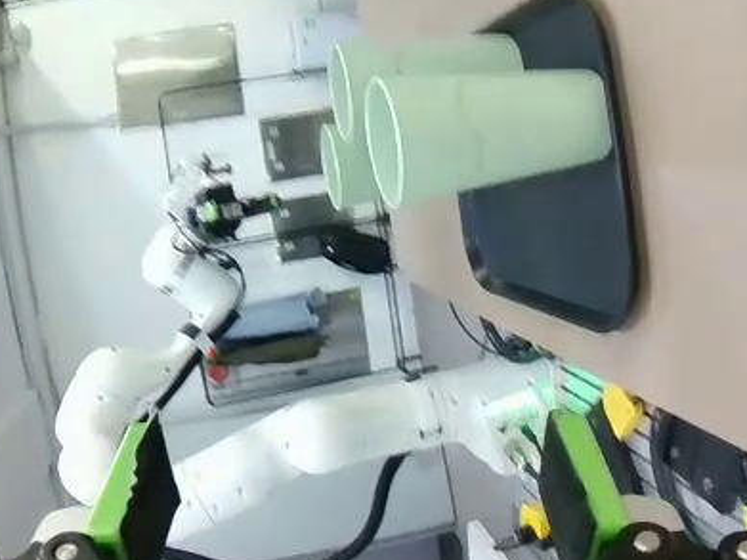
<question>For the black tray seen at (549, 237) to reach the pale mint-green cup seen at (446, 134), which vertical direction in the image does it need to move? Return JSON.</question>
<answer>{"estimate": "up"}</answer>
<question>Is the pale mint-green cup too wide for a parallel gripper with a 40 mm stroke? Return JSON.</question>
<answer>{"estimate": true}</answer>
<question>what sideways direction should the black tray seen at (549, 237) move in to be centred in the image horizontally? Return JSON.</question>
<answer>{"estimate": "left"}</answer>
